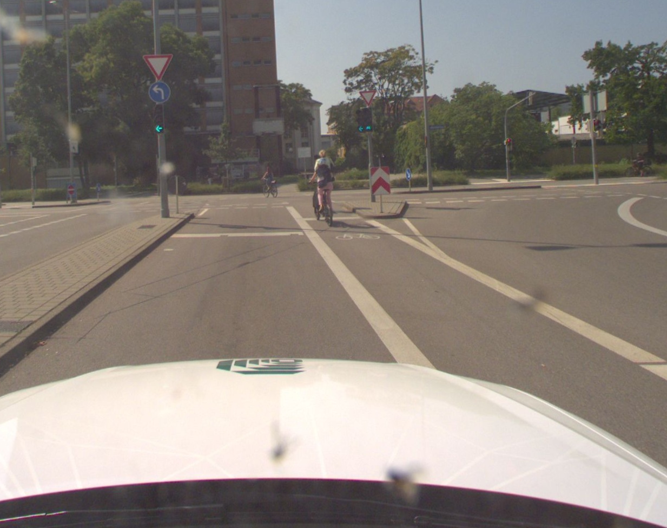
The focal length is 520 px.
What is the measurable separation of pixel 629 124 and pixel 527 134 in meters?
8.38

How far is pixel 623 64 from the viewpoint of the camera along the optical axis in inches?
2000

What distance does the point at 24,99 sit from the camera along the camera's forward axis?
152 ft

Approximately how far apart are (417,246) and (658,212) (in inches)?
311

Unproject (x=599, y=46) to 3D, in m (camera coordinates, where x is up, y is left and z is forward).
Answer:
(19.18, -23.31, 48.03)

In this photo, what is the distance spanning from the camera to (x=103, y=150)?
1908 inches

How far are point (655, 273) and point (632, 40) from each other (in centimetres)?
4867

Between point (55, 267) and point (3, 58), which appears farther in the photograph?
point (3, 58)

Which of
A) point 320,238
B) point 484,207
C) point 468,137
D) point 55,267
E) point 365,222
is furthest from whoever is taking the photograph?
point 468,137

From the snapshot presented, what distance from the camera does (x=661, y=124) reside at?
45968 mm

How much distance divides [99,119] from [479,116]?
34.9m

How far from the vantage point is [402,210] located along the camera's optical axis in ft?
51.1

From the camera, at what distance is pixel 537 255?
8980 mm

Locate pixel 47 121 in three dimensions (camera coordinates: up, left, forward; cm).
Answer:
(1331, 2779, 4602)

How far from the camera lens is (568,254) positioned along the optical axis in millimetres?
9058

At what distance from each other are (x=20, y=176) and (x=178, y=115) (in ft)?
87.8

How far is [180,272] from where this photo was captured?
24.3ft

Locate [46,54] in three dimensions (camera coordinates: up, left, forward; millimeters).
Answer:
(19573, 27847, 44765)

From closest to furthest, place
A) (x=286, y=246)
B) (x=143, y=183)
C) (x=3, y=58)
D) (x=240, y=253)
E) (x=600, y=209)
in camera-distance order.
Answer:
(x=240, y=253) → (x=286, y=246) → (x=600, y=209) → (x=143, y=183) → (x=3, y=58)

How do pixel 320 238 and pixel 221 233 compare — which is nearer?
pixel 320 238

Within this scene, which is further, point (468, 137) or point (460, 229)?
point (468, 137)

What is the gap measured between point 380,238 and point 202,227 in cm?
464

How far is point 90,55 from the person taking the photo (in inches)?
1867
